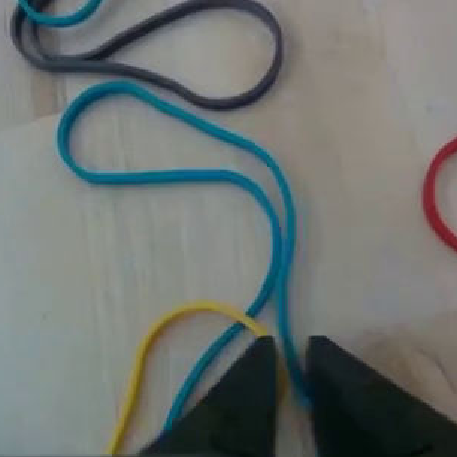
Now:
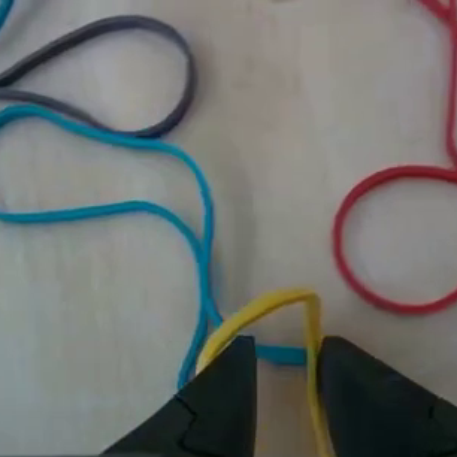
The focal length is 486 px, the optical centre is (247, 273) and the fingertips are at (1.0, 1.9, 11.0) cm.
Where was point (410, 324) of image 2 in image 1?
out of view
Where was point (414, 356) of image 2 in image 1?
out of view
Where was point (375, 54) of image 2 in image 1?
out of view
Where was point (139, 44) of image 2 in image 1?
[229, 21]
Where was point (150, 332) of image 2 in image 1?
[235, 290]
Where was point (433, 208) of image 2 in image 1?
out of view
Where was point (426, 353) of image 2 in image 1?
out of view
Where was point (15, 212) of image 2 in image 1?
[105, 172]
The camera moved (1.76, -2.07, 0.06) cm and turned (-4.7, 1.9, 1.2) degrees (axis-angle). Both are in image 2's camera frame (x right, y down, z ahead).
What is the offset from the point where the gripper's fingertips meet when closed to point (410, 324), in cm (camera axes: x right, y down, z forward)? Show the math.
Same point in image 1: out of view, so can't triangulate
Depth ≈ 10.9 cm
Right of the camera = (x - centre x) * depth / focal length = (410 - 247) * 10.9 / 486 = 3.7 cm
Down from the camera = (y - centre y) * depth / focal length = (324 - 273) * 10.9 / 486 = 1.1 cm
From the fingertips = (right, down, depth) - fingertips = (3.7, 1.1, 10.9) - (1.0, 1.9, 11.0) = (2.7, -0.8, -0.1) cm
Between the fingers? maybe
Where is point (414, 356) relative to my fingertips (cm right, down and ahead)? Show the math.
Same point in image 1: out of view, so can't triangulate
Depth ≈ 10.8 cm
Right of the camera = (x - centre x) * depth / focal length = (414 - 247) * 10.8 / 486 = 3.7 cm
Down from the camera = (y - centre y) * depth / focal length = (356 - 273) * 10.8 / 486 = 1.8 cm
From the fingertips = (right, down, depth) - fingertips = (3.7, 1.8, 10.8) - (1.0, 1.9, 11.0) = (2.7, -0.1, -0.2) cm
Between the fingers? maybe
